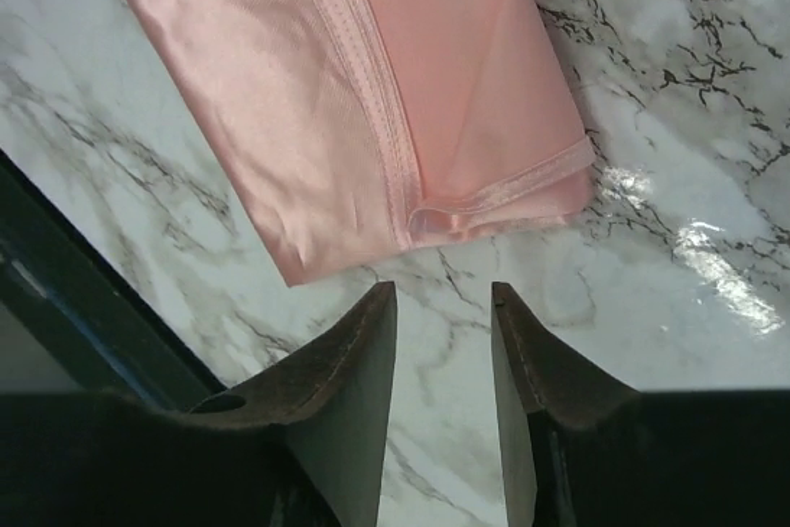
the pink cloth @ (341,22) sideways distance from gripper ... 1.6 inches left.
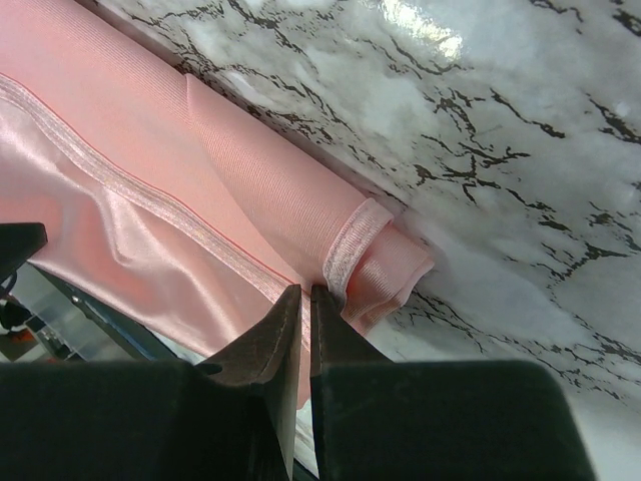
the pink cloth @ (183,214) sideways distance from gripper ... 2.1 inches left.
